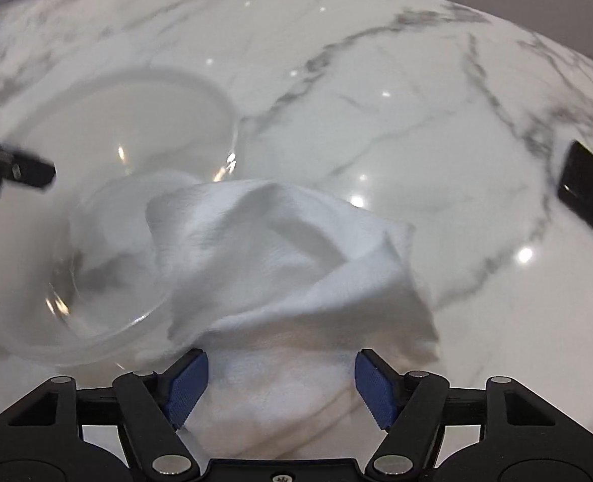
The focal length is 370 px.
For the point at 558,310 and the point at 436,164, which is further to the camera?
the point at 436,164

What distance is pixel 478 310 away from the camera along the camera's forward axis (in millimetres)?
201

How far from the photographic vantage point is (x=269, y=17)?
34.4 cm

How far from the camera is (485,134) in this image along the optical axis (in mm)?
266

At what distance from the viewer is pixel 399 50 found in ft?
1.037

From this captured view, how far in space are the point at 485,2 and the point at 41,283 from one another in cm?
148.9

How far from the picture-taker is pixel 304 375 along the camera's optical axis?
0.185 m

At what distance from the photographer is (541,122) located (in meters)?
0.278

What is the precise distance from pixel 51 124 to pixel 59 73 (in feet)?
0.644

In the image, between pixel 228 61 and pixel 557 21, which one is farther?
pixel 557 21

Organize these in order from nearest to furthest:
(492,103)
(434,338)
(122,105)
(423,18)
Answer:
(434,338) < (122,105) < (492,103) < (423,18)

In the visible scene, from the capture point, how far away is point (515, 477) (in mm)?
46

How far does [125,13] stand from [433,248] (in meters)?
0.442

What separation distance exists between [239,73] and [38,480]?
315 millimetres

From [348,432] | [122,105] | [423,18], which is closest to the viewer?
[348,432]

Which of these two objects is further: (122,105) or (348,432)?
(122,105)

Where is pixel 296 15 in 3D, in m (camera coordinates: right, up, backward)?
(0.002, 0.237, -0.346)

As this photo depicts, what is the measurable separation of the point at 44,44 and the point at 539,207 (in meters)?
0.572

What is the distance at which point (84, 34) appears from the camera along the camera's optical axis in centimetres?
35.9

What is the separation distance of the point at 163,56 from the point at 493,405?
0.370 m

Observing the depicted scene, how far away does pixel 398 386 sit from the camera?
96mm

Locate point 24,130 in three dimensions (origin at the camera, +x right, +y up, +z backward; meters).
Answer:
(-0.165, 0.071, -0.180)

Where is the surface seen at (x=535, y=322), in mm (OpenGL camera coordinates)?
(149, -48, -196)
